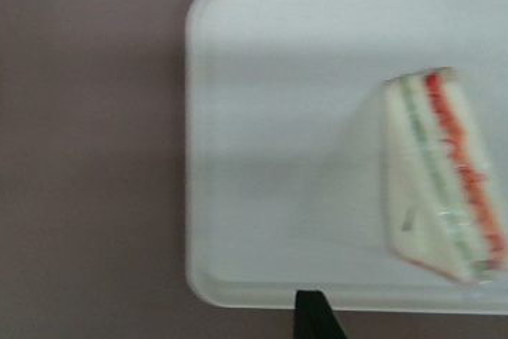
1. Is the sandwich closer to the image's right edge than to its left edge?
Yes
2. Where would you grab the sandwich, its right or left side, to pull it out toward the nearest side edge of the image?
Right
